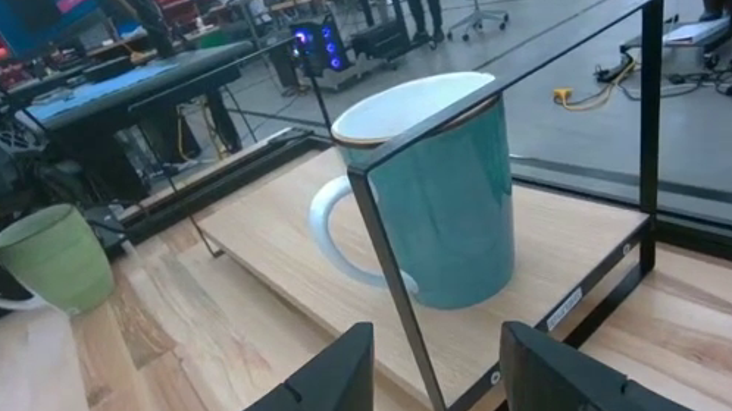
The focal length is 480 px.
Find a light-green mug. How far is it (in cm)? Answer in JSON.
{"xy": [47, 251], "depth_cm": 48.7}
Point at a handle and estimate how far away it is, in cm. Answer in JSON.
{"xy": [335, 190], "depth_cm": 24.3}
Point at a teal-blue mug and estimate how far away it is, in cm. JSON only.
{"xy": [443, 181], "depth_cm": 24.8}
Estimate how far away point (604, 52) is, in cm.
340.9
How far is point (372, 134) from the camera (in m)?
0.25
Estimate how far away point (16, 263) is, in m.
0.48
